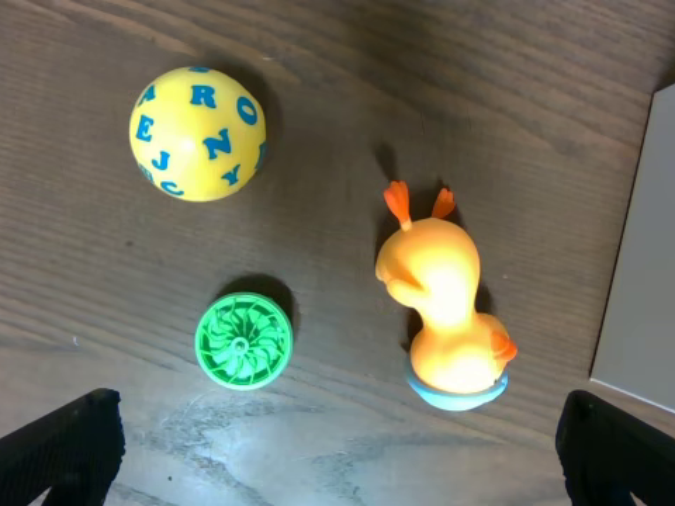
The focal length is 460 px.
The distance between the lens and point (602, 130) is 11.3 inches.
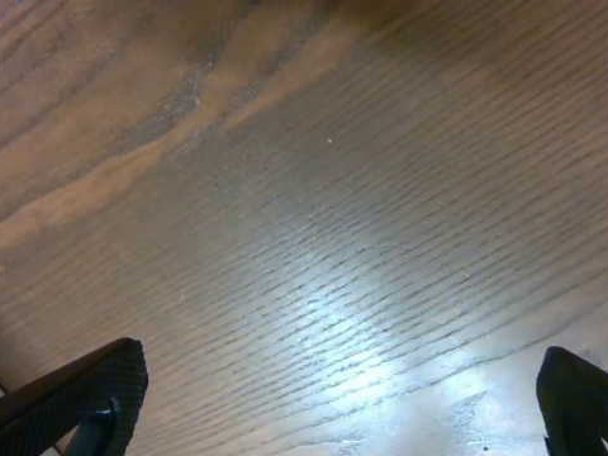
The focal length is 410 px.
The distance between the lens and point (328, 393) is 8.7 inches.
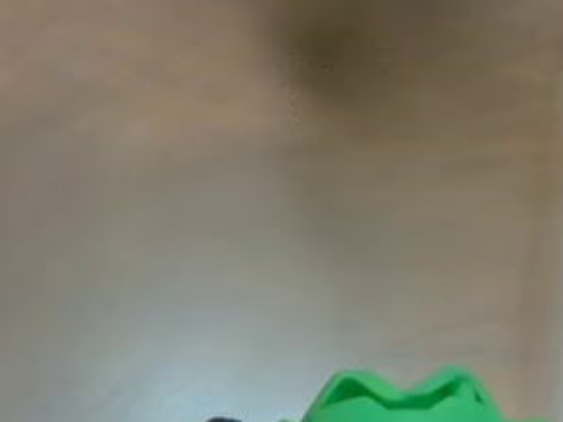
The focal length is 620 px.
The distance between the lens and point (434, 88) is 9.3 inches.
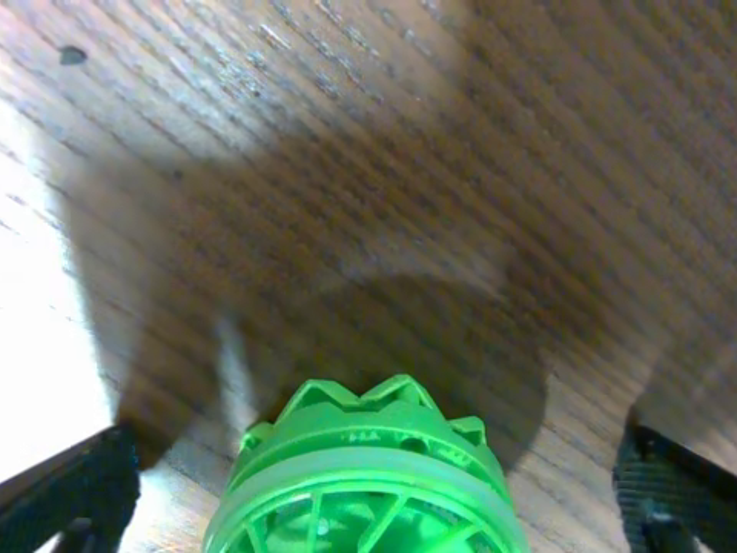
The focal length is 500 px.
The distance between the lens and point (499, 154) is 2.9 inches.
